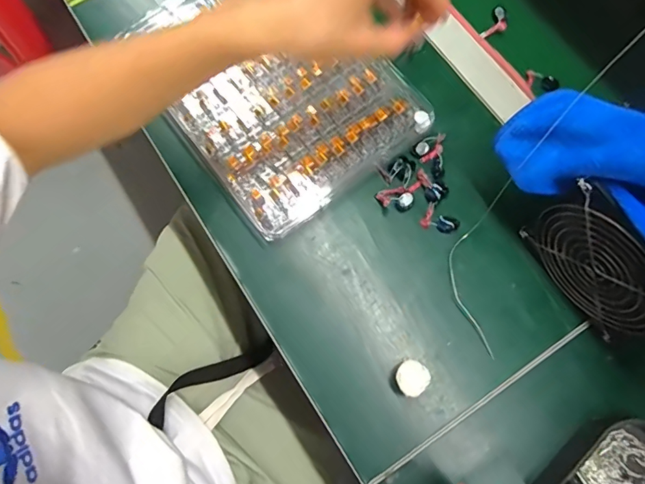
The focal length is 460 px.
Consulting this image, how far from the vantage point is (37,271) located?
46.33 inches

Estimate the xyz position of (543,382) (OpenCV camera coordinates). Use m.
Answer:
(0.185, 0.118, 0.385)

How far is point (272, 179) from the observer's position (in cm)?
41.7

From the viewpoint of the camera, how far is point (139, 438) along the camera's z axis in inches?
18.09

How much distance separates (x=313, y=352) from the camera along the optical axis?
395mm

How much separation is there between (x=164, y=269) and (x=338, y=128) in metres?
0.352

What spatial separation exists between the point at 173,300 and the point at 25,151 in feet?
1.072

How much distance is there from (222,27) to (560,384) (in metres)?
0.383

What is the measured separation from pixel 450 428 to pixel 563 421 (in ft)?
0.306

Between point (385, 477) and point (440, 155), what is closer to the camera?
point (385, 477)

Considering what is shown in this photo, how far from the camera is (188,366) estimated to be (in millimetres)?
599

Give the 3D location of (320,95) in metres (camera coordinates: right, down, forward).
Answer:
(-0.002, -0.139, 0.438)

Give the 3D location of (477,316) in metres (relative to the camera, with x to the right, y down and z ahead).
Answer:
(0.136, 0.065, 0.402)

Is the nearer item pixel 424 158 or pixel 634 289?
pixel 634 289

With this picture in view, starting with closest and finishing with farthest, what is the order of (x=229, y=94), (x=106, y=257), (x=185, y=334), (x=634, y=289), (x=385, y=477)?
(x=634, y=289) < (x=385, y=477) < (x=229, y=94) < (x=185, y=334) < (x=106, y=257)

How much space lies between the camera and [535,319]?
39.9cm

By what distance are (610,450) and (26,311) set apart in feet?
4.126

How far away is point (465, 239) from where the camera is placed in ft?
1.369

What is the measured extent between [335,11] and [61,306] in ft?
3.824

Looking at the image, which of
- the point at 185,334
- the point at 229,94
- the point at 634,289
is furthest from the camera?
the point at 185,334

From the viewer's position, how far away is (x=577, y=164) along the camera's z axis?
1.028ft

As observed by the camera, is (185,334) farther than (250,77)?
Yes

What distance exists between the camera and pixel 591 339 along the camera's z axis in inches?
15.53
